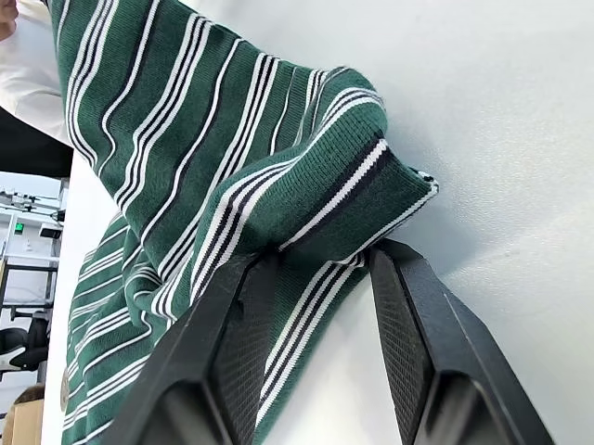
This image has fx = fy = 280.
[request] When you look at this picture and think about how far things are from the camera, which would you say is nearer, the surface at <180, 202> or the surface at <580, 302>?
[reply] the surface at <580, 302>
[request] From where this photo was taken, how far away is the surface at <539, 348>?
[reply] 2.9 inches
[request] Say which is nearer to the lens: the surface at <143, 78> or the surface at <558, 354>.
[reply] the surface at <558, 354>
